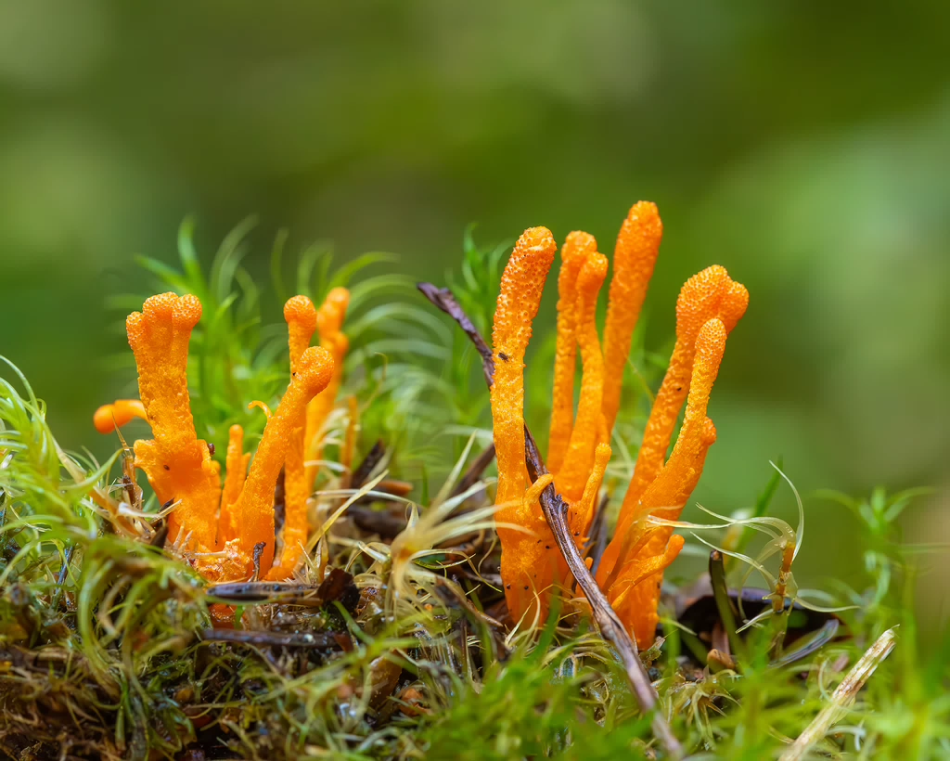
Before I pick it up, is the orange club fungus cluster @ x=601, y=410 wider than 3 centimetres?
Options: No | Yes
No
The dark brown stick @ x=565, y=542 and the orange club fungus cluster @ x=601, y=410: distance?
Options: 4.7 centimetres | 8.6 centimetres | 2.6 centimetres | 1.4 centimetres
1.4 centimetres
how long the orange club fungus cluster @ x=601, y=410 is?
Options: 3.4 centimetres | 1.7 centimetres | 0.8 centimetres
3.4 centimetres
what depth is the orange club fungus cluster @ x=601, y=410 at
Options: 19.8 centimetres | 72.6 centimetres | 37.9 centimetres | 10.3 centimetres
10.3 centimetres
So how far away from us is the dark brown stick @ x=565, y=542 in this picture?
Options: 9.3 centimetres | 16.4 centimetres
9.3 centimetres
